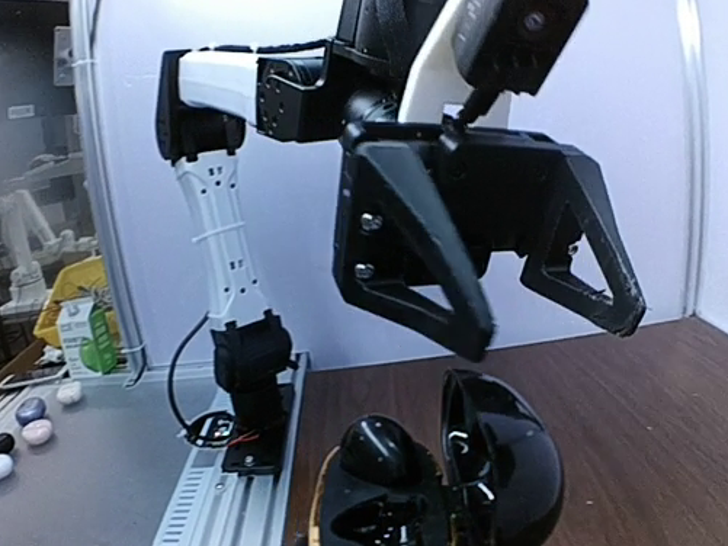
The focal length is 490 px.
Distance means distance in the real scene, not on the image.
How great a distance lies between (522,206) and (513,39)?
77 mm

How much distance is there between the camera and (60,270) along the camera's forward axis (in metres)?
1.066

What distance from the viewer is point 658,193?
2.469ft

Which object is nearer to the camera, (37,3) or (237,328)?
(237,328)

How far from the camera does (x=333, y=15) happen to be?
25.83 inches

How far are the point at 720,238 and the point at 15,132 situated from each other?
124.2 centimetres

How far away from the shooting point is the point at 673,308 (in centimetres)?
80.9

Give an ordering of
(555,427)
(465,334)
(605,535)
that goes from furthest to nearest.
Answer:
(555,427) > (605,535) > (465,334)

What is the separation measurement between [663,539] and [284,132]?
1.457 feet

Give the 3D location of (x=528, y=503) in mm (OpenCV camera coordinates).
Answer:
(28, 39, 74)

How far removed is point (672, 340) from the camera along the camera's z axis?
0.680 metres

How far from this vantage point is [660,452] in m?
0.439

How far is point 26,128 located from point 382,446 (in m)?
0.911

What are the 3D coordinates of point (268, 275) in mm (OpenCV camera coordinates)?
(-149, 3, 756)

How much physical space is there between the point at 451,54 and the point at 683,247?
823 mm

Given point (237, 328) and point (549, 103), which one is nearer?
point (237, 328)

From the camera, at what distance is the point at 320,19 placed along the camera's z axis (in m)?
0.656

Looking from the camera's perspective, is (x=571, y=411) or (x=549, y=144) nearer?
(x=549, y=144)

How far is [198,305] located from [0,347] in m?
3.099

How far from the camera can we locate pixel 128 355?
29.83 inches

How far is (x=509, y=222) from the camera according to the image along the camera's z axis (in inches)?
8.20

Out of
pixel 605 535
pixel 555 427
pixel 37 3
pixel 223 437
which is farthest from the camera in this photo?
pixel 37 3

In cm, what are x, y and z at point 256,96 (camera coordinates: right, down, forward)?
(-7.3, -12.0, 31.5)
